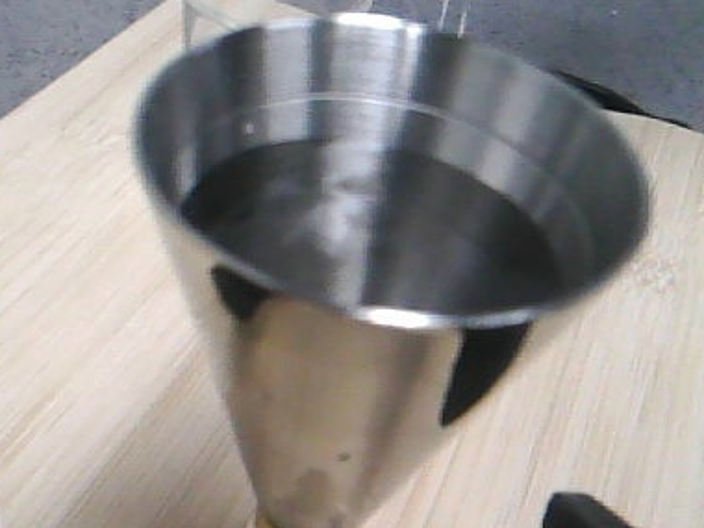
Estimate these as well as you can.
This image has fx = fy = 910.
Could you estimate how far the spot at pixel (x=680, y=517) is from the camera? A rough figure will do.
8 in
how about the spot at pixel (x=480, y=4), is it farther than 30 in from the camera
No
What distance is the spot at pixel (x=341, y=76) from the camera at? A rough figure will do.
4 in
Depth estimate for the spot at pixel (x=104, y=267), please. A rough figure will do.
9 in
